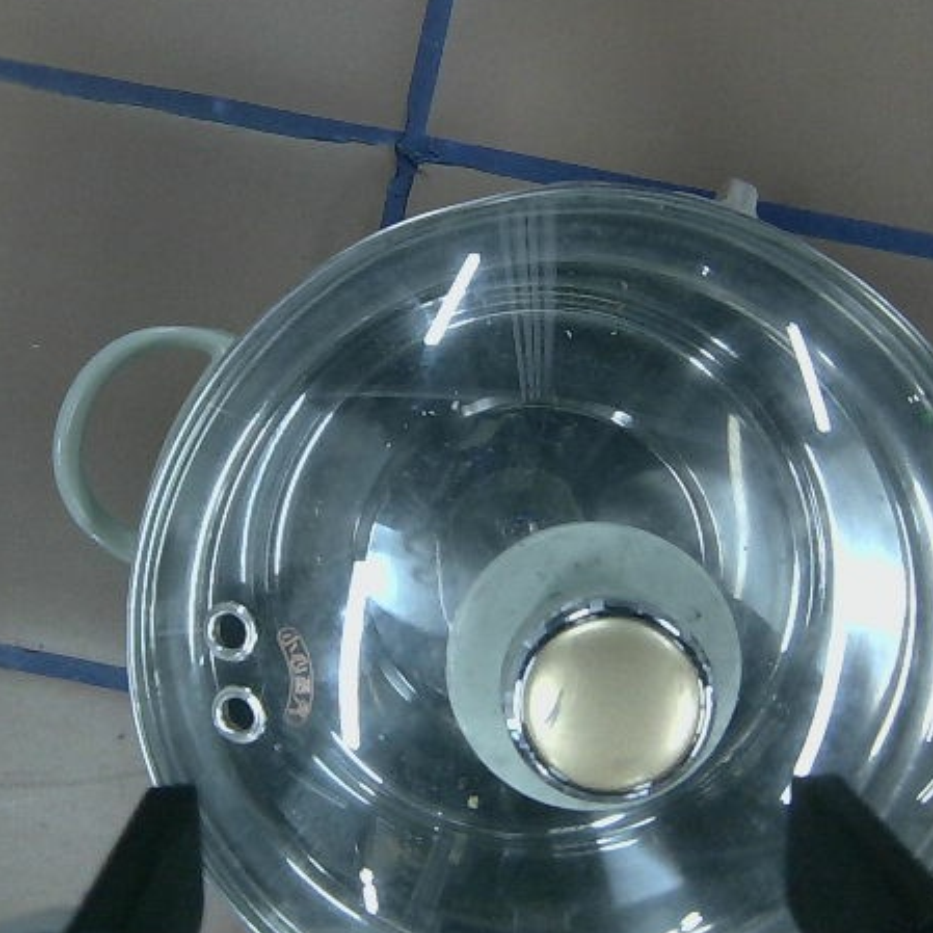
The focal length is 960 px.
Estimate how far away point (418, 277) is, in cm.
26.4
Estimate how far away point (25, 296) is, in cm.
39.6
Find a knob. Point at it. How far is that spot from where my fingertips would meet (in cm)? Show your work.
Where the fingertips would meet: at (489, 805), depth ≈ 16.0 cm
Knob: at (611, 695), depth ≈ 20.2 cm
Ahead = object depth - fingertip depth = 20.2 - 16.0 = 4.2 cm
Right of the fingertips ≈ 2.9 cm
Down from the fingertips ≈ -0.7 cm
Distance = √(ahead² + right² + down²) = √(4.2² + 2.9² + (-0.7)²) = 5.2 cm
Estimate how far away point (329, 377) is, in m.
0.276
